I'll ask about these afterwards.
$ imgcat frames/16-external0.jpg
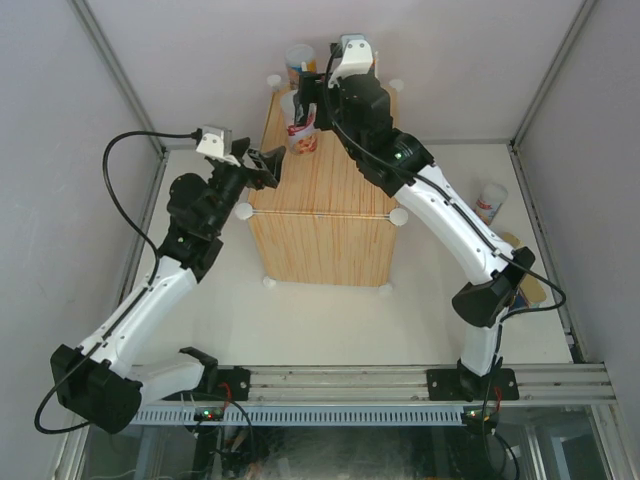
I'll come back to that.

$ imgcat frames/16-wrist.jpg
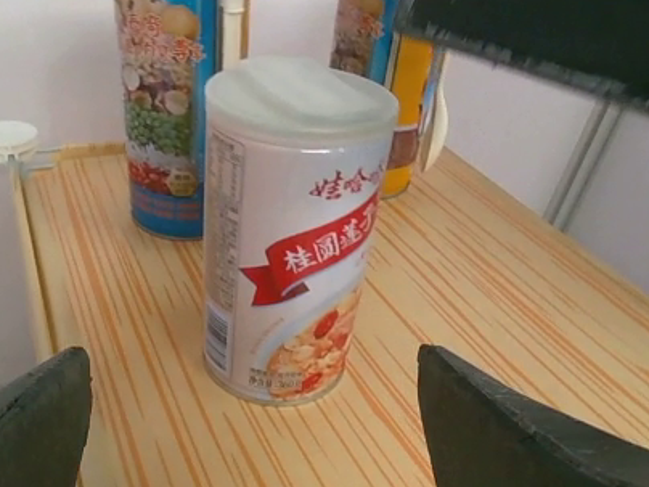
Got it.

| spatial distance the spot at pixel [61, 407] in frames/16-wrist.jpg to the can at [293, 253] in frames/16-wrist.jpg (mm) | 106 |
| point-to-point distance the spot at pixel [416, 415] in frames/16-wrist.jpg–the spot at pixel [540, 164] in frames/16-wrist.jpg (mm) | 695 |
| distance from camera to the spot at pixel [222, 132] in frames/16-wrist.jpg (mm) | 200 |
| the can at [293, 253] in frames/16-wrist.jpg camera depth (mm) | 212 |
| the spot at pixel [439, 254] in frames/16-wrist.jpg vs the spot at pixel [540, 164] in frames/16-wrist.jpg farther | spot at pixel [540, 164] in frames/16-wrist.jpg |
